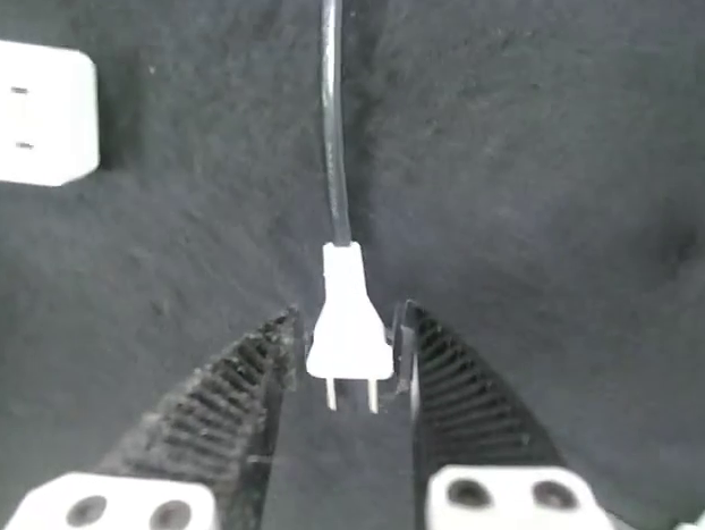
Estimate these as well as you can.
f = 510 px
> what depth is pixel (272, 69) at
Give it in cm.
Roughly 12.5 cm.
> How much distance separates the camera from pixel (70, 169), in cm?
Its depth is about 11.9 cm.
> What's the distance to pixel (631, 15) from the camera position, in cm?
I'd estimate 12.2 cm.
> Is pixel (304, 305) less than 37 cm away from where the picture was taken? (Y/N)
Y.
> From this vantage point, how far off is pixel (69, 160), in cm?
Pixel (69, 160) sits about 11.8 cm away.
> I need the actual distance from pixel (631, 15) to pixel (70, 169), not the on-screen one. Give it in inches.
I get 5.4 in.
